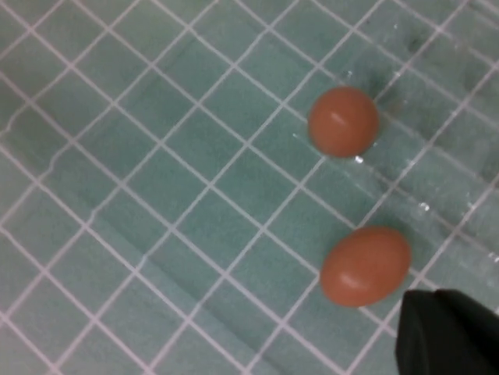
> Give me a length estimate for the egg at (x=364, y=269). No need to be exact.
57 mm.
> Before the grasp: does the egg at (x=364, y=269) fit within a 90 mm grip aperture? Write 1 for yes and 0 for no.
1
